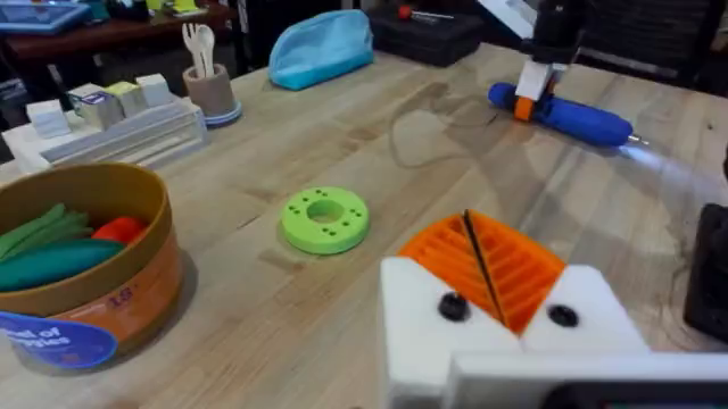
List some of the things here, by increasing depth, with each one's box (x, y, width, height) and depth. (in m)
1. teal toy vegetable: [0, 239, 124, 52]; 0.252 m
2. teal toy vegetable: [0, 203, 65, 55]; 0.291 m
3. red toy vegetable: [92, 217, 55, 27]; 0.328 m
4. brown round container: [0, 164, 181, 188]; 0.347 m
5. black case: [684, 203, 44, 139]; 0.347 m
6. green plastic disc: [281, 187, 88, 67]; 0.431 m
7. white block: [26, 100, 45, 39]; 0.444 m
8. white block: [136, 74, 37, 33]; 0.510 m
9. blue zipper pouch: [268, 10, 106, 81]; 0.708 m
10. black case: [367, 6, 116, 61]; 0.760 m

